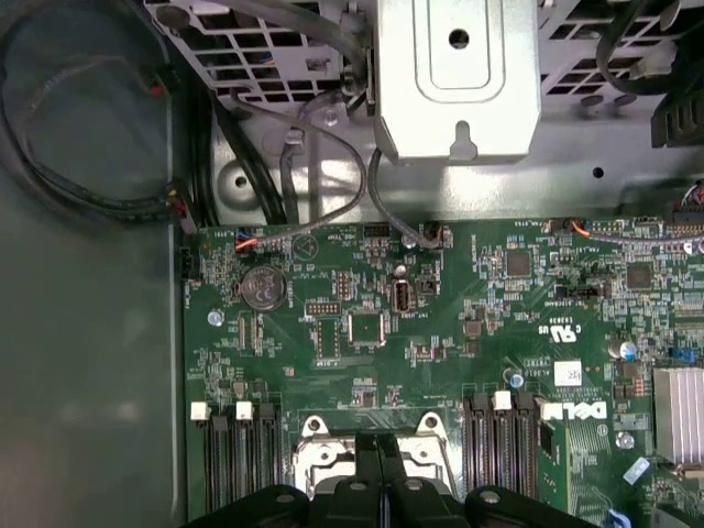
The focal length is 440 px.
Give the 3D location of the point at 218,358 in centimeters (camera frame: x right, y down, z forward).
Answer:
(-6.5, 4.3, 21.0)

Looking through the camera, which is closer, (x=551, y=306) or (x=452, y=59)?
(x=452, y=59)

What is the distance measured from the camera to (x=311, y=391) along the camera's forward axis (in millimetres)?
209

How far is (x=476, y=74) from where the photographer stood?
0.422ft

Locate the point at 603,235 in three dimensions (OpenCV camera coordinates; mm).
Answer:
(121, -16, 208)

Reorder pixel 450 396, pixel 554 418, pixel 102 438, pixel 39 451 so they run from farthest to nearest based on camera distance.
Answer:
pixel 450 396
pixel 554 418
pixel 102 438
pixel 39 451

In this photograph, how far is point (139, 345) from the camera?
0.576 ft

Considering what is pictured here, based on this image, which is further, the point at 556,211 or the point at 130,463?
the point at 556,211

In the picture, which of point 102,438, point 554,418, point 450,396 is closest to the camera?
point 102,438

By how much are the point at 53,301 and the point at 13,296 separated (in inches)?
0.59

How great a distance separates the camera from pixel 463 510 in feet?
0.33

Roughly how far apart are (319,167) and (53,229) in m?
0.13

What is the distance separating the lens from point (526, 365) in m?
0.21

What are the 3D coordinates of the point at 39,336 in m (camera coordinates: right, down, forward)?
(-0.087, 0.019, 0.120)

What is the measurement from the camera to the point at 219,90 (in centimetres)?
20.2

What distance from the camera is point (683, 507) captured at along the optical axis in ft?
0.68

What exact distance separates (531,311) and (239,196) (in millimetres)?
158

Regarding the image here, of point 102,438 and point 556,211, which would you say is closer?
point 102,438

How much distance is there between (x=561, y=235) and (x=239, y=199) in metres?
0.16

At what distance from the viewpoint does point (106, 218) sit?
136 mm

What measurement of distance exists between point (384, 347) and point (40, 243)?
0.469 ft

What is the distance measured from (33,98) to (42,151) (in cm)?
2.0

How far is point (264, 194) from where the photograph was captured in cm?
22.1
